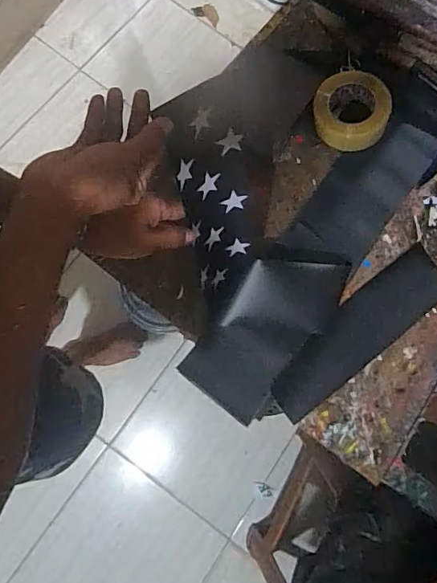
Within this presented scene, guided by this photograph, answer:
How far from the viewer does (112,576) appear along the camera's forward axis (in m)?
1.371

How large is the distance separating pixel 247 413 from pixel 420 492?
0.981ft

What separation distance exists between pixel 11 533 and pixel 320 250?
1.108 m

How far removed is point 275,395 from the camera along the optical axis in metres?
0.696

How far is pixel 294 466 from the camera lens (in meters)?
1.333

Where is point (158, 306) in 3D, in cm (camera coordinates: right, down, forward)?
(-9.2, 1.6, 77.6)

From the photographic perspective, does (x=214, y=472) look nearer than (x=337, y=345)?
No

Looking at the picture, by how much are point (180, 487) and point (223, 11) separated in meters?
1.504

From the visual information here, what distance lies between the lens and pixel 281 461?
1337 millimetres

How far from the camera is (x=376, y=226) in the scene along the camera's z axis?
2.488 feet

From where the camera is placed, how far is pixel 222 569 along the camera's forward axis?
1326 mm

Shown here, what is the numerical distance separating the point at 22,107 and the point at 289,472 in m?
1.370

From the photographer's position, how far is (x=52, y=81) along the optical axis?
1466 mm

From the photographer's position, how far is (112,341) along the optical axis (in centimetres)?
138.1

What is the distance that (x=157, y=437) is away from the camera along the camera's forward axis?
54.66 inches

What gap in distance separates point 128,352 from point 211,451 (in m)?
0.357

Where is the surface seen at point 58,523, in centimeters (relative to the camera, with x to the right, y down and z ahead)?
(-39.7, 57.1, 136.3)

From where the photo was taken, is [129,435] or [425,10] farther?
[129,435]

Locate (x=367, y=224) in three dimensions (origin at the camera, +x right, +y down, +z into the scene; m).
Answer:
(0.259, -0.118, 0.760)

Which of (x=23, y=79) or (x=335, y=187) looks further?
(x=23, y=79)

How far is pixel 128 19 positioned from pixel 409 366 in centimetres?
143.9
